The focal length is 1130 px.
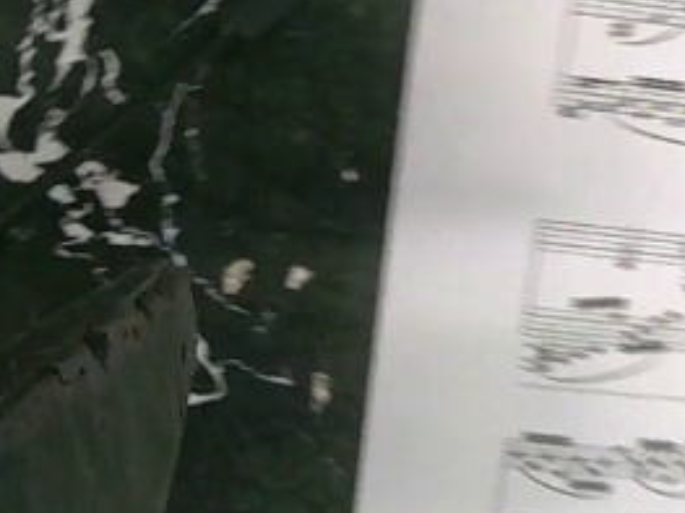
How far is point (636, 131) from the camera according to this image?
0.209 metres

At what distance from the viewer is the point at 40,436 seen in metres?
0.104

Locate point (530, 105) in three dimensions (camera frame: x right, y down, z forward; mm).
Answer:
(36, -29, 209)

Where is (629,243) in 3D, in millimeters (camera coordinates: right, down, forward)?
(56, -3, 216)

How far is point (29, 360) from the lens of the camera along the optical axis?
0.112 metres

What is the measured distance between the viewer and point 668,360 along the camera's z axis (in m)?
0.223

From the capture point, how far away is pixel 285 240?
0.718 feet

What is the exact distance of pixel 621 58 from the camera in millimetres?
205

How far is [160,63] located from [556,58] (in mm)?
73

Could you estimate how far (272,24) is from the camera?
8.14 inches

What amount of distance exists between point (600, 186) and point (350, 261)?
0.050m

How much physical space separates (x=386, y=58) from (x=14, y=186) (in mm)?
74

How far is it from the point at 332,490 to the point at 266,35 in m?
0.092

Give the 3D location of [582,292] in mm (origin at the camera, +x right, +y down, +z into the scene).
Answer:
(47, 7, 219)

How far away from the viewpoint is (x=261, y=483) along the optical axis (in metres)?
0.234

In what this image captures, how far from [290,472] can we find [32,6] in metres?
0.103

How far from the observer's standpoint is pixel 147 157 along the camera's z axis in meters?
0.215
